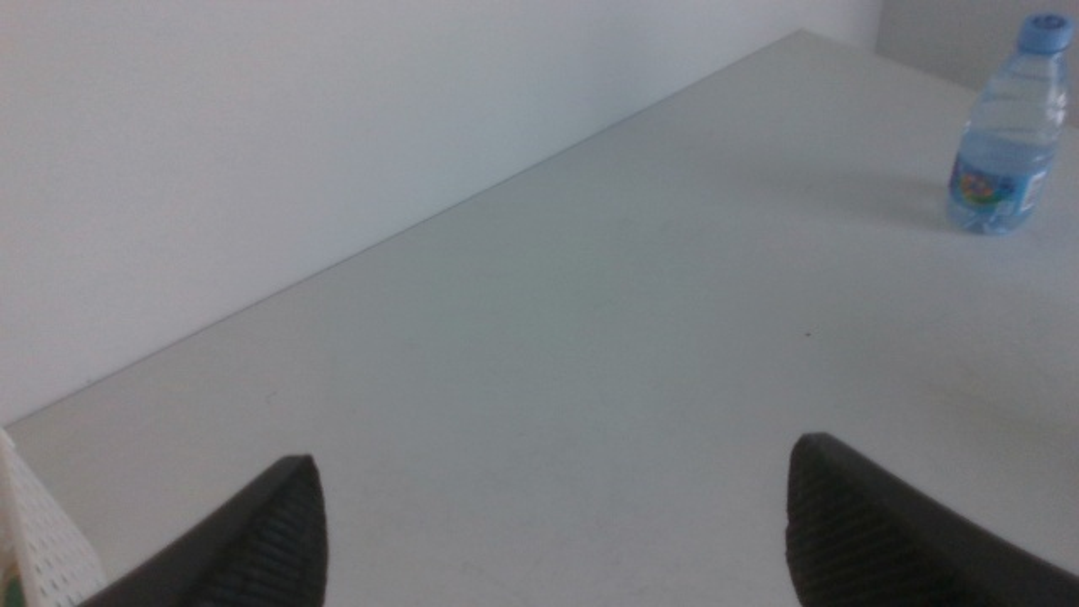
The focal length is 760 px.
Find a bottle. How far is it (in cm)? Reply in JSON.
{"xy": [1007, 125], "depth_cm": 55.2}
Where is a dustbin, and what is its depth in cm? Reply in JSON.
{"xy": [34, 540], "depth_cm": 36.8}
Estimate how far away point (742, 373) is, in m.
0.55
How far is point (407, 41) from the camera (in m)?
0.65
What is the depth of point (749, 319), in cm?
59.1
